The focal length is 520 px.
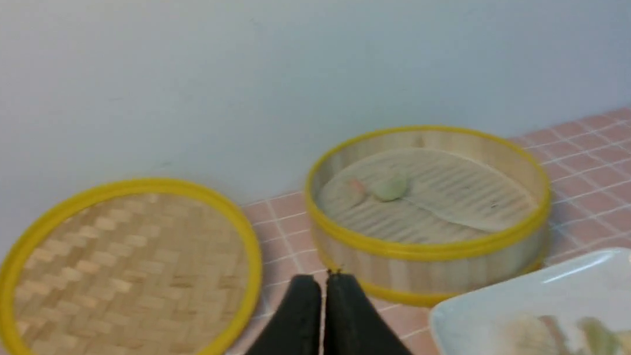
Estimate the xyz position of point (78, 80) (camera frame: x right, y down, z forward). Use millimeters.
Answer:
(-251, -103, 559)

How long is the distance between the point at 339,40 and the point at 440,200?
8.79 inches

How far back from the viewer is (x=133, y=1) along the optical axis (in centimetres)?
53.5

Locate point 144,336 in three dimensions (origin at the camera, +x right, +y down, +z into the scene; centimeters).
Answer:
(-16.3, 15.2, 50.1)

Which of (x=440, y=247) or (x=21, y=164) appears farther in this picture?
(x=21, y=164)

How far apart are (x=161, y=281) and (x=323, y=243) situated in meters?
0.175

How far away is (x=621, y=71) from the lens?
0.787 meters

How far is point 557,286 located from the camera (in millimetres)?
494

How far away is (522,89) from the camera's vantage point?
2.454 ft

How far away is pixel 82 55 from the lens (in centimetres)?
54.7

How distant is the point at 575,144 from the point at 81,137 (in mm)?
641

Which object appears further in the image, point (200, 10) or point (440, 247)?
point (200, 10)

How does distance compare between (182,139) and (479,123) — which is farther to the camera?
(479,123)

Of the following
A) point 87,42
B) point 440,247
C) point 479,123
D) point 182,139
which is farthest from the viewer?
point 479,123

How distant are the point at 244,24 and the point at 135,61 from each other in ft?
0.407

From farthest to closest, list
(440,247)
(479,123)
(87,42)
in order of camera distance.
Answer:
(479,123), (87,42), (440,247)

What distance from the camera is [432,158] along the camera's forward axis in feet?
2.231

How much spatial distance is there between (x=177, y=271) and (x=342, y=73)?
305mm

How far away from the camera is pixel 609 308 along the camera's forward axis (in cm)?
46.9

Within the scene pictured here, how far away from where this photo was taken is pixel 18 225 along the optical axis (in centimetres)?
62.4

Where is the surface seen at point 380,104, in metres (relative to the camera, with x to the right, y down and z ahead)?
(0.085, -0.096, 0.689)

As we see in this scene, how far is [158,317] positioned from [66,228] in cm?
15.8

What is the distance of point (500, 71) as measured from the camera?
0.721 metres
